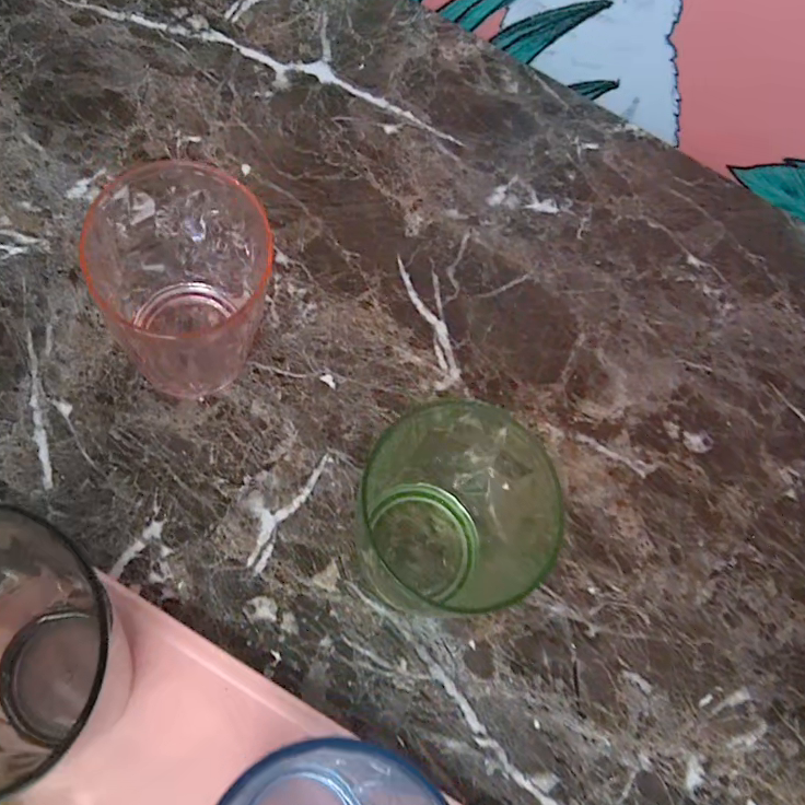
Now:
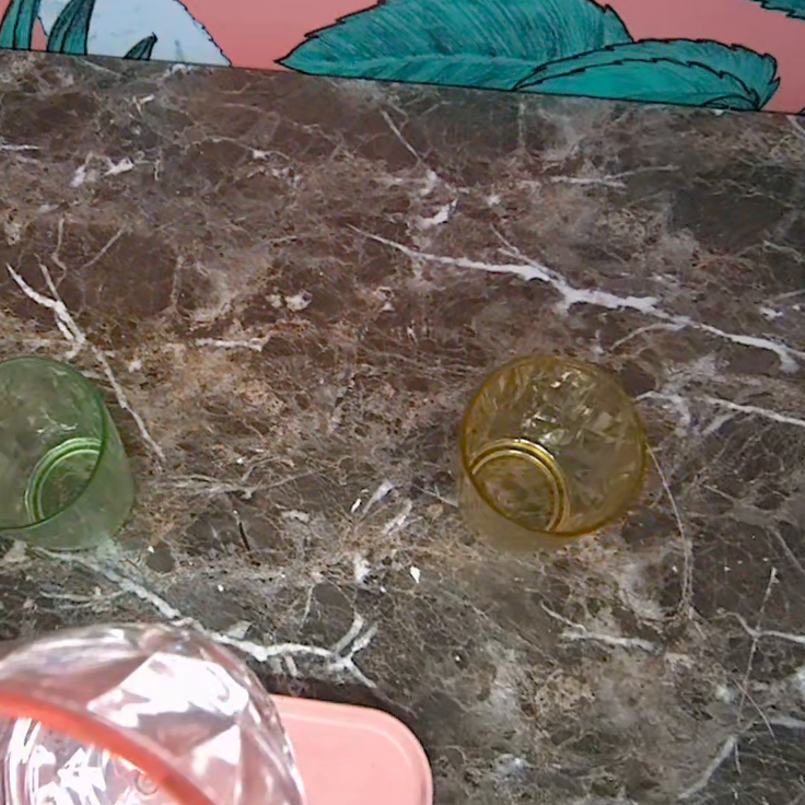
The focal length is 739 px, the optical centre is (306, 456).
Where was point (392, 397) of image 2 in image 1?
[772, 597]
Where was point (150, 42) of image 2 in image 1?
[606, 86]
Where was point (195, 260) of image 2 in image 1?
[597, 345]
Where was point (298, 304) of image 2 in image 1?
[696, 445]
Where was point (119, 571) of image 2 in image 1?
[432, 652]
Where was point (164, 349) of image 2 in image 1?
[541, 427]
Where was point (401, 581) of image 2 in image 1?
out of view
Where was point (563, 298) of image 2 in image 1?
out of view
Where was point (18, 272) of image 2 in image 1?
[407, 270]
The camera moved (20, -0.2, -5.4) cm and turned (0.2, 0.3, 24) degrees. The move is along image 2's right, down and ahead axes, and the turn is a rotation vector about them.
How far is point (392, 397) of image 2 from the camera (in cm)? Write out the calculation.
Same point in image 1: (772, 597)
Lens distortion: small, but non-square pixels can throw off triangulation
Estimated depth ≈ 44.6 cm
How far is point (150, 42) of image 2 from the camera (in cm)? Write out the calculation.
Same point in image 1: (606, 86)
Lens distortion: small, but non-square pixels can throw off triangulation
Estimated depth ≈ 54.0 cm
